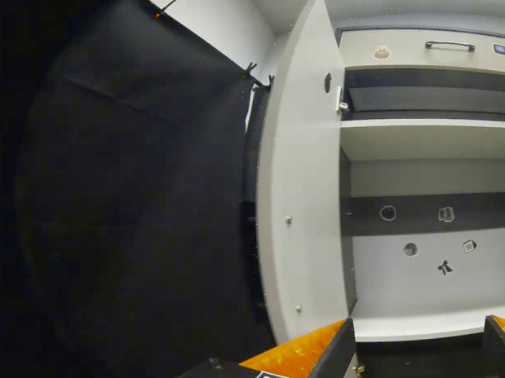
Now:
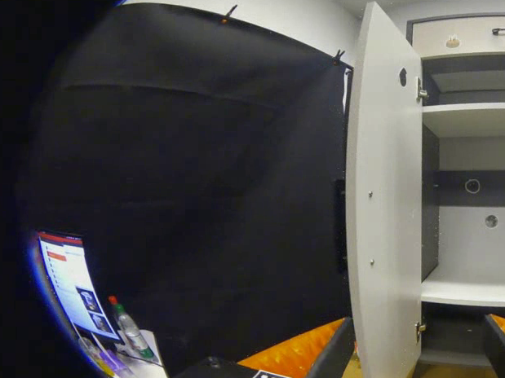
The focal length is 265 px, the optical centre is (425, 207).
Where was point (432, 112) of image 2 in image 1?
[352, 128]
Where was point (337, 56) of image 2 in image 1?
[248, 69]
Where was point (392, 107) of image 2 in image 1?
[313, 117]
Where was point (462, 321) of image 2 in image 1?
[397, 355]
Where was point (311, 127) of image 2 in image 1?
[211, 148]
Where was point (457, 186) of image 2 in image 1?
[371, 213]
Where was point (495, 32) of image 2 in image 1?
[428, 45]
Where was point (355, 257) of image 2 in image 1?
[284, 313]
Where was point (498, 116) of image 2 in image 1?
[422, 134]
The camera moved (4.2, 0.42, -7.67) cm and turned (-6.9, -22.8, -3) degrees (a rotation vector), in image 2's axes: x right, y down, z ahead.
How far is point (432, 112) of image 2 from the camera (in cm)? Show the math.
Match in image 1: (352, 128)
Lens distortion: too large to triangulate
Depth by eye ~ 53.1 cm
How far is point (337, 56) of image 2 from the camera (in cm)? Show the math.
Match in image 1: (248, 69)
Lens distortion: too large to triangulate
Depth by eye ~ 103.7 cm
